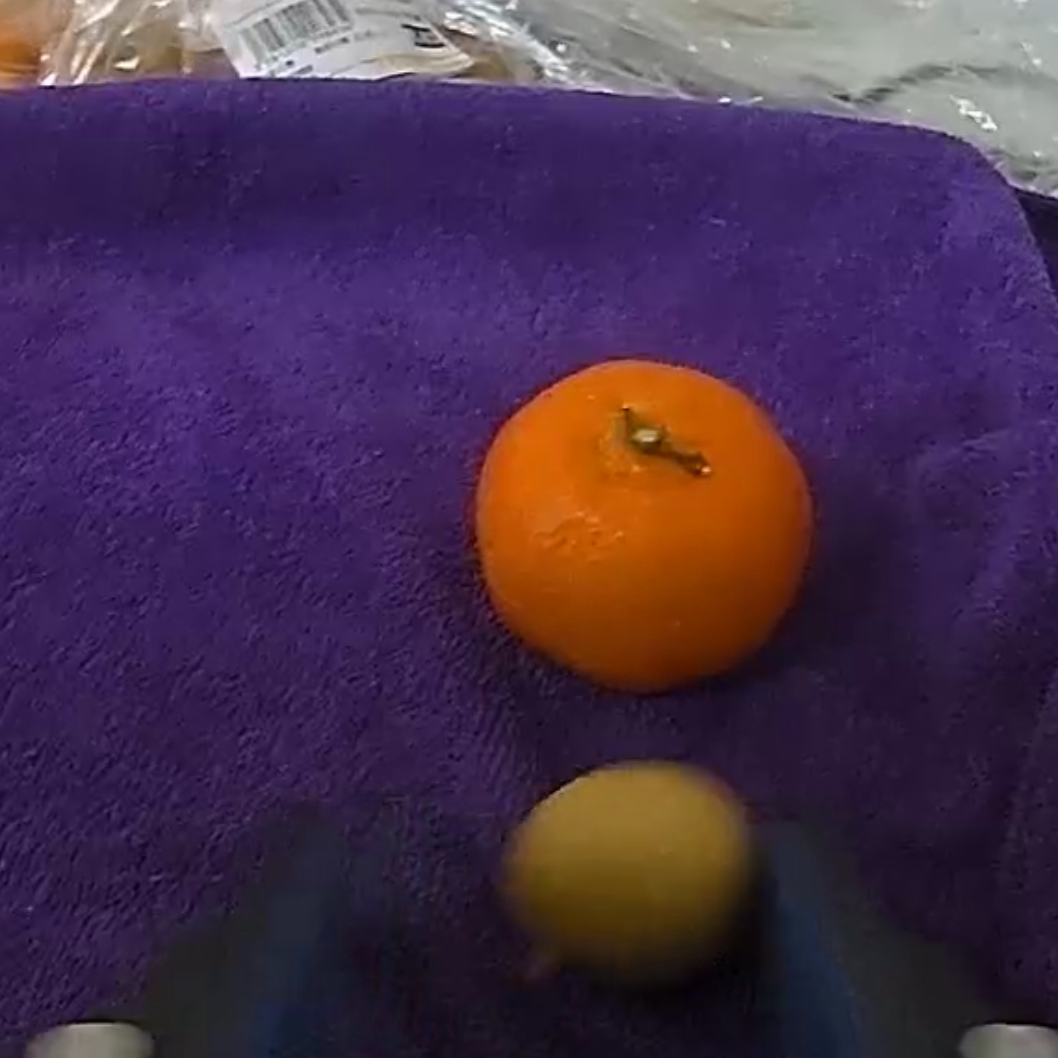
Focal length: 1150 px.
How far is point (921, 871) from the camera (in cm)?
12.7
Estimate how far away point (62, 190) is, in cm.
20.8
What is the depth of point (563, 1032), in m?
0.12
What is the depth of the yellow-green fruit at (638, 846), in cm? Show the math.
Actual size ≈ 2.2 cm
Endpoints: (590, 972), (670, 764)
Apparent size = √((670 - 590)² + (972 - 764)²) = 223 px
Depth = focal length · actual size / apparent size = 1150 · 2.2 / 223 = 11.3 cm
